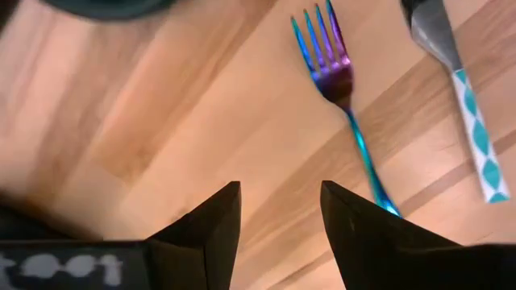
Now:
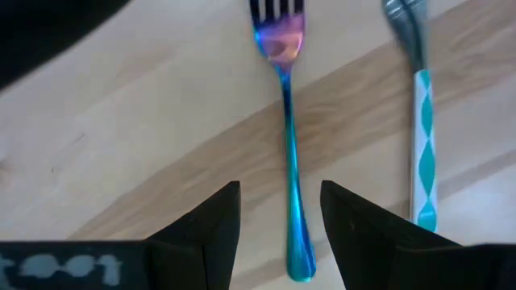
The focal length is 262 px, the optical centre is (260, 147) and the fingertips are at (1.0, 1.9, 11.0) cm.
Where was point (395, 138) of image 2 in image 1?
[446, 121]
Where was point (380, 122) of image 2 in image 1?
[431, 113]
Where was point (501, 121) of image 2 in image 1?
out of view
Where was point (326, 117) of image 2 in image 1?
[387, 122]
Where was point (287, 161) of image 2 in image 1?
[362, 160]
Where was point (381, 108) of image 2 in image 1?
[429, 103]
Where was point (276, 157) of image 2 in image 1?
[354, 160]
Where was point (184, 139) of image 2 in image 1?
[287, 166]
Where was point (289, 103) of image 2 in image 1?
[354, 123]
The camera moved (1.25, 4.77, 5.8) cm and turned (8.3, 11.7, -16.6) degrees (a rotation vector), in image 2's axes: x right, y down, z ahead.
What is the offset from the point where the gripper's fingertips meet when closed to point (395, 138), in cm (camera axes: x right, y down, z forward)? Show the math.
Match in image 1: (446, 121)
Lens distortion: small
With the camera's turn undone = (446, 121) rotated by (-8.3, -11.7, 16.6) degrees = (371, 201)
Parallax in y = 201 − 138 = 63 px
Pixels from centre = 201 − 147 = 54 px
Depth = (focal length × move down − pixels from centre × move ahead) ÷ parallax = (262 × 4.77 − 54 × 5.8) ÷ 63 = (1249.74 − 313.2) ÷ 63 = 936.54 ÷ 63 = 14.9 cm
Right of the camera = (x − centre x) × depth ÷ focal length = (395 − 260) × 14.9 ÷ 262 = 7.7 cm
Down from the camera = (y − centre y) × depth ÷ focal length = (138 − 147) × 14.9 ÷ 262 = -0.5 cm
From the fingertips = (right, down, depth) − fingertips = (7.7, -0.5, 14.9) − (1.0, 1.9, 11.0) = (6.7, -2.4, 3.9) cm
Would closing now pinch that exact spot? no
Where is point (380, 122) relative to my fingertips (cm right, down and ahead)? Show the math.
Match in image 1: (431, 113)
Lens distortion: small
With the camera's turn undone = (431, 113) rotated by (-8.3, -11.7, 16.6) degrees = (361, 190)
Parallax in y = 190 − 122 = 68 px
Pixels from centre = 190 − 147 = 43 px
Depth = (focal length × move down − pixels from centre × move ahead) ÷ parallax = (262 × 4.77 − 43 × 5.8) ÷ 68 = (1249.74 − 249.4) ÷ 68 = 1000.34 ÷ 68 = 14.7 cm
Right of the camera = (x − centre x) × depth ÷ focal length = (380 − 260) × 14.7 ÷ 262 = 6.7 cm
Down from the camera = (y − centre y) × depth ÷ focal length = (122 − 147) × 14.7 ÷ 262 = -1.4 cm
From the fingertips = (right, down, depth) − fingertips = (6.7, -1.4, 14.7) − (1.0, 1.9, 11.0) = (5.7, -3.3, 3.7) cm
Would closing now pinch that exact spot? no
